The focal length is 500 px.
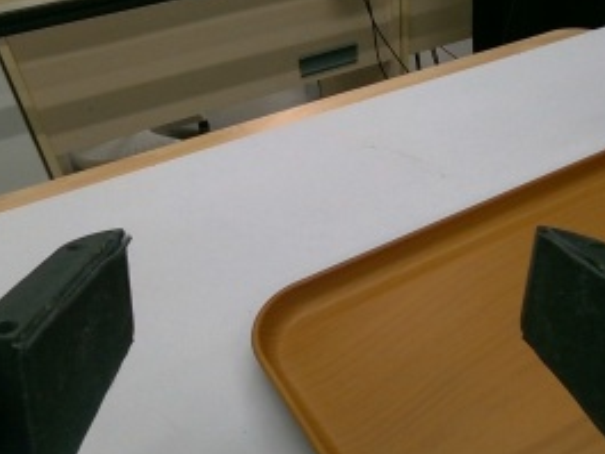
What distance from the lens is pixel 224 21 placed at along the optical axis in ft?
4.434

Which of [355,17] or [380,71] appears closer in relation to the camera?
[355,17]

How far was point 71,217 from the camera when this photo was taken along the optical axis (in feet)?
1.123

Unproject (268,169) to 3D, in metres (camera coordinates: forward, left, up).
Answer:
(0.371, 0.026, 0.043)

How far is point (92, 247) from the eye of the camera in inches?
3.43

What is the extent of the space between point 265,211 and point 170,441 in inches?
6.54

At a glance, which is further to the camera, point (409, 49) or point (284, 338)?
point (409, 49)

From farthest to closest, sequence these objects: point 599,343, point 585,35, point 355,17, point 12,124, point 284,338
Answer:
point 355,17 → point 12,124 → point 585,35 → point 284,338 → point 599,343

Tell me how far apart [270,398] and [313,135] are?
0.265 m

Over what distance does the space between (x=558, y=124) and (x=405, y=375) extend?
26.9cm

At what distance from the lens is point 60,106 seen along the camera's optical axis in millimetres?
1259

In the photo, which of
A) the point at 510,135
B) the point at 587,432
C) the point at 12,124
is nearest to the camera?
the point at 587,432

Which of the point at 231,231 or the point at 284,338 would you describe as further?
the point at 231,231

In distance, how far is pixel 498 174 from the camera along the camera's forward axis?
1.051 feet

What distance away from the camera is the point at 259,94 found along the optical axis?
4.961 ft

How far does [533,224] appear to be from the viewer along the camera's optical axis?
0.868 feet

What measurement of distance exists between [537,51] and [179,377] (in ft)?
1.709

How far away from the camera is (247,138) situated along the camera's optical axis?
43.1 cm

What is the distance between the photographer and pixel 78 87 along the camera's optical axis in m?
1.261

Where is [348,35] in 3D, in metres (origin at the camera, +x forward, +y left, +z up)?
(1.538, -0.139, 0.595)

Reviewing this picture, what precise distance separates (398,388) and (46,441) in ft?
0.468

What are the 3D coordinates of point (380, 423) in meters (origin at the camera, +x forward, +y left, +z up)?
(0.175, -0.027, -0.069)

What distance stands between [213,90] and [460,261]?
4.283 ft
